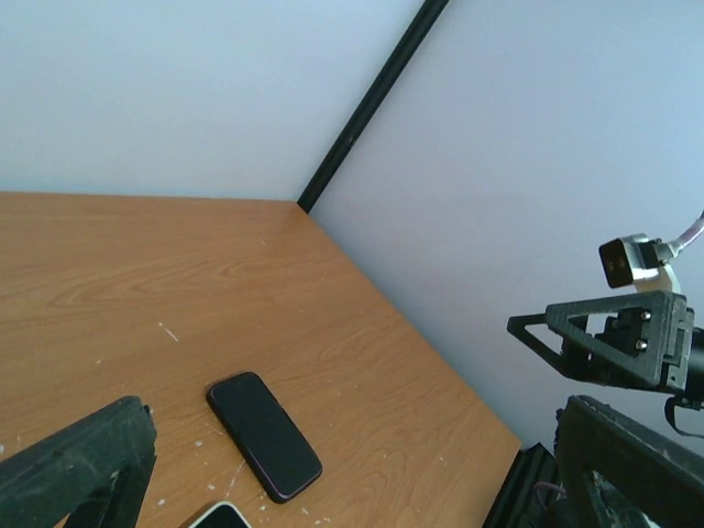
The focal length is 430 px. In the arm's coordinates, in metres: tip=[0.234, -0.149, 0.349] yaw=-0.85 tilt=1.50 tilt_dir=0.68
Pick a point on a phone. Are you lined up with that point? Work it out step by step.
Phone: pixel (279, 455)
Spot straight below the gripper: below the image
Offset right in the image ≈ 0.110 m
Offset up in the image ≈ 0.242 m
Image right, in the arm's axes = (cos(yaw), sin(yaw)) = (cos(-0.85), sin(-0.85)) = (0.660, -0.751)
Image up, in the arm's axes = (-sin(yaw), cos(yaw)) = (0.751, 0.660)
Move = offset right × image right + offset up × image up = 0.110 × (0.660, -0.751) + 0.242 × (0.751, 0.660) = (0.254, 0.077) m
Target = tip + move = (0.234, -0.149) + (0.254, 0.077) = (0.488, -0.072) m
Distance to move = √(0.254² + 0.077²) = 0.265 m
Lined up (within 0.02 m)? 0.265 ≥ 0.02, so no
